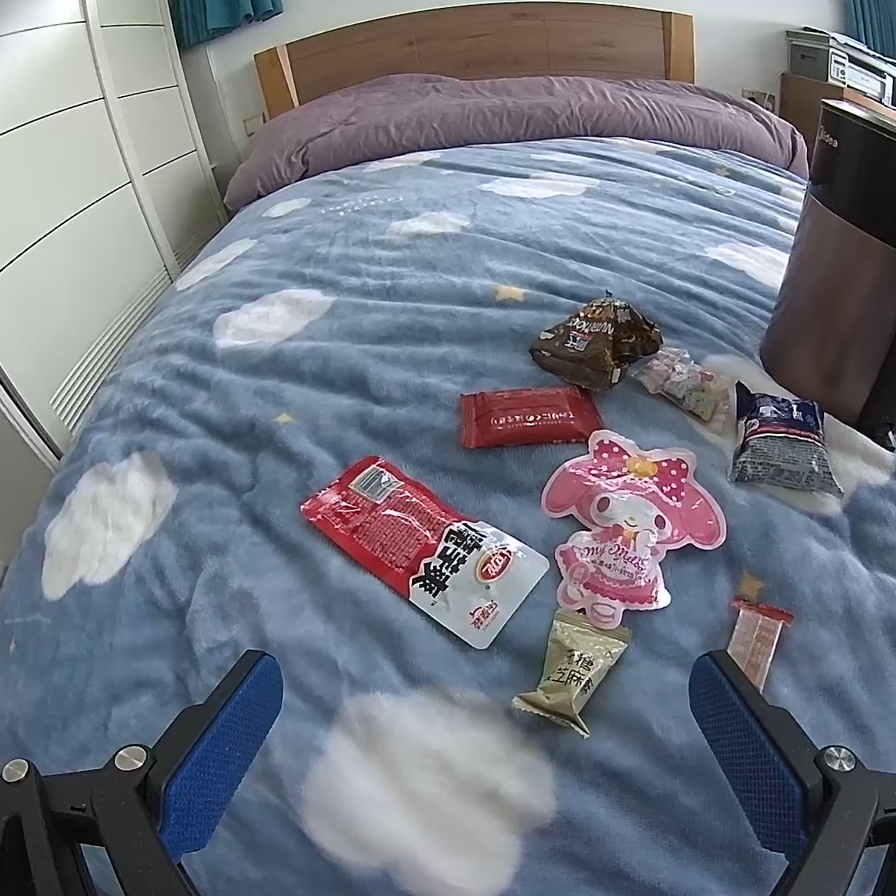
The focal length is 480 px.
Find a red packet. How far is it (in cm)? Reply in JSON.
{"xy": [464, 572], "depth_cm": 24.8}
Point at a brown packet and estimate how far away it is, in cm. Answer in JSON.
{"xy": [582, 653], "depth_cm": 21.0}
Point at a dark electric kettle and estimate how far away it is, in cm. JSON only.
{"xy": [869, 314], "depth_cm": 21.7}
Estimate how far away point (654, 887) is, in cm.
15.3
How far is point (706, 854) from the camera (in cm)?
15.6
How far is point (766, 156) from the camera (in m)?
0.848
